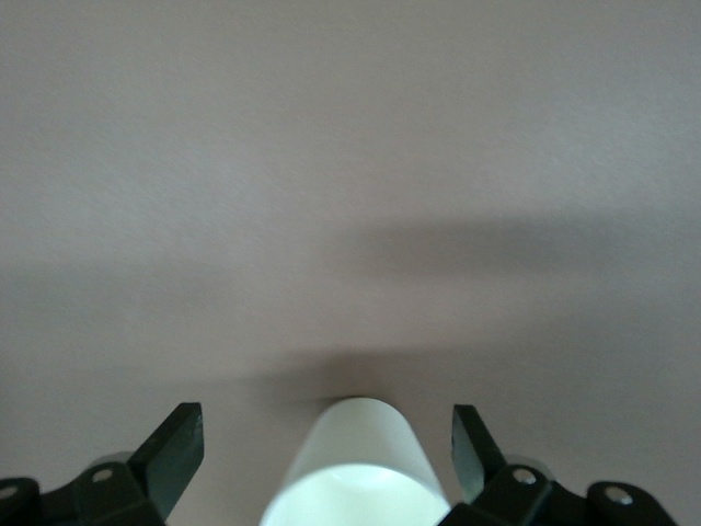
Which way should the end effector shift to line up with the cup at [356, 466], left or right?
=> Relative to the gripper, the cup at [356, 466] is on the right.
